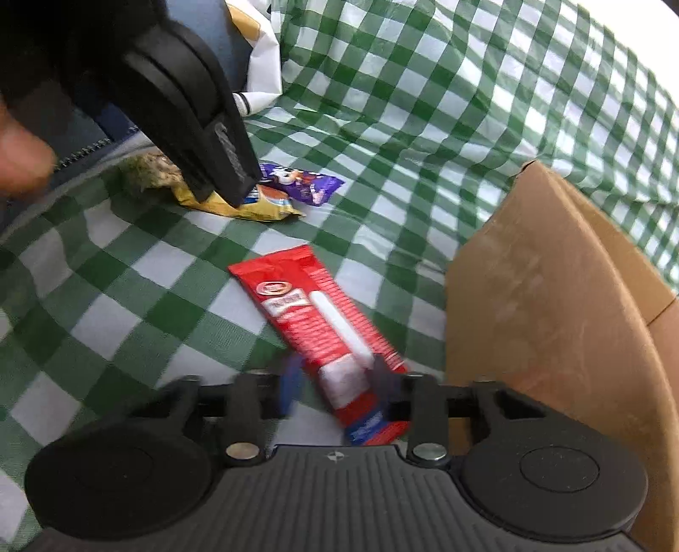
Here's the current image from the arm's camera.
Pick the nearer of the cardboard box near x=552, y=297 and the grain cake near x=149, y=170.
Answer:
The cardboard box.
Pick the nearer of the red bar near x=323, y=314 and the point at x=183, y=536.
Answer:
The point at x=183, y=536.
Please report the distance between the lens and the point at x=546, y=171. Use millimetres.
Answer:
171 mm.
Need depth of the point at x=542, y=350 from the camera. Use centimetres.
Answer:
11.8 cm.
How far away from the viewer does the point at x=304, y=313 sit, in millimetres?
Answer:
184 mm.
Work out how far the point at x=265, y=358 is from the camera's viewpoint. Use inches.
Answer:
6.6 in.
